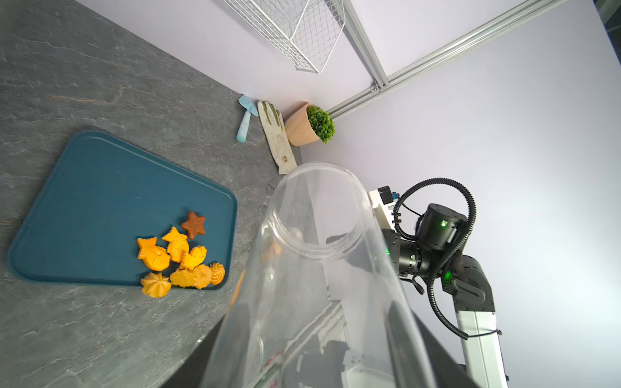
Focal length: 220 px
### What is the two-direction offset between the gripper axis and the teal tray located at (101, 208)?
Left: 32.8cm, down: 8.6cm.

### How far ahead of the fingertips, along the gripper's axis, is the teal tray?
22.7cm.

